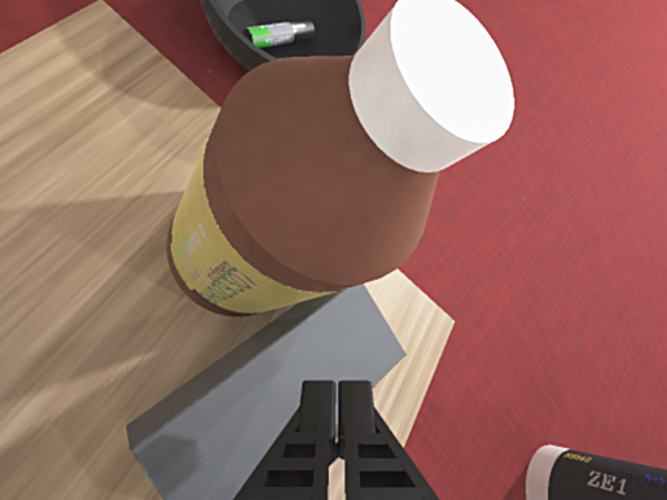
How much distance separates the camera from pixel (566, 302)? Depth: 0.316 meters.
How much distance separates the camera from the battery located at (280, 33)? Depth: 0.215 meters.
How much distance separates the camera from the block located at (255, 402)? Depth: 0.132 meters.
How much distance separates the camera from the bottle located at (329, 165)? Depth: 0.079 meters.
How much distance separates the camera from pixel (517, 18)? Depth: 0.388 meters.
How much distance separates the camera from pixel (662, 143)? Depth: 0.506 meters.
